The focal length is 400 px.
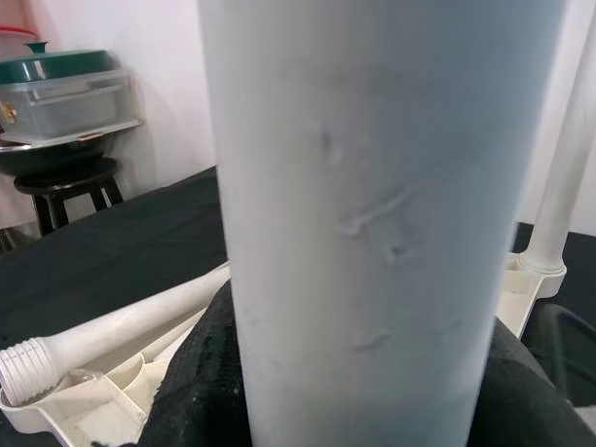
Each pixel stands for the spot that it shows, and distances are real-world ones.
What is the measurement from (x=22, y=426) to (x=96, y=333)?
8.7 centimetres

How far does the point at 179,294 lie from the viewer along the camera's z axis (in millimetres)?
427

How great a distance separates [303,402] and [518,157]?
48 millimetres

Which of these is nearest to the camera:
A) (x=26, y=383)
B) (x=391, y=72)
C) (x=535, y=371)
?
(x=391, y=72)

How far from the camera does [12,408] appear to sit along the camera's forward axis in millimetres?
330

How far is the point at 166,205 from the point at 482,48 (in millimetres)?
822

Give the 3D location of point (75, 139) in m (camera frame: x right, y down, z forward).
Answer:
(-0.540, -0.204, 0.971)

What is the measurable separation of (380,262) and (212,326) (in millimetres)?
35

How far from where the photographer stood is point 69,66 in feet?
3.02

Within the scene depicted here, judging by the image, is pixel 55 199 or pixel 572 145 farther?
pixel 55 199

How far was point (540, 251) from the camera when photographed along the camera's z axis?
0.48 m

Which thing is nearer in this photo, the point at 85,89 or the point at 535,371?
the point at 535,371

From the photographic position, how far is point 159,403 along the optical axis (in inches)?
2.46

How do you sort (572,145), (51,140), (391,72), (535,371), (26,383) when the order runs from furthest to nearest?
(51,140)
(572,145)
(26,383)
(535,371)
(391,72)

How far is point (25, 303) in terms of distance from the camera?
537 millimetres

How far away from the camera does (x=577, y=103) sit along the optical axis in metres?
0.41

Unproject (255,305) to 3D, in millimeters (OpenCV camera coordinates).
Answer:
(-6, 13, 62)

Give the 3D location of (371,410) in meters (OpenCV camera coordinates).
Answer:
(0.012, 0.029, 0.061)

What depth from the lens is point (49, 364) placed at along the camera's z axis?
0.34 m

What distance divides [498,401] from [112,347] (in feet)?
1.25

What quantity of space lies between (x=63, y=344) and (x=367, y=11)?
0.40 metres

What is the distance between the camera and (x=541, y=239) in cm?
47.6

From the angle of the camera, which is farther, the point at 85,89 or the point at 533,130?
the point at 85,89
